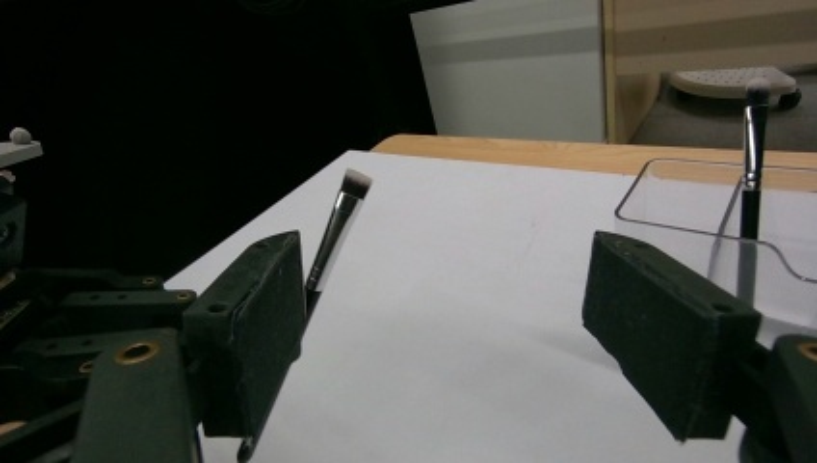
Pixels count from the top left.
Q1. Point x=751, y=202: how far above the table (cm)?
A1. 9.0

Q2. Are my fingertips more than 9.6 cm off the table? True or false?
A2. true

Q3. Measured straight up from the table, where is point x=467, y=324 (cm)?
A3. 0.0

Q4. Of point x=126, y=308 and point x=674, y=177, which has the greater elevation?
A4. point x=126, y=308

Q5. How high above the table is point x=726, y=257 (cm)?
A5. 9.0

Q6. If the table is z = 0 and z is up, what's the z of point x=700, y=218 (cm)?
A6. 6.7

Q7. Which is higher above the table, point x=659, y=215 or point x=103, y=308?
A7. point x=103, y=308

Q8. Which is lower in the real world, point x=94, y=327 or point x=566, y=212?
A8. point x=566, y=212

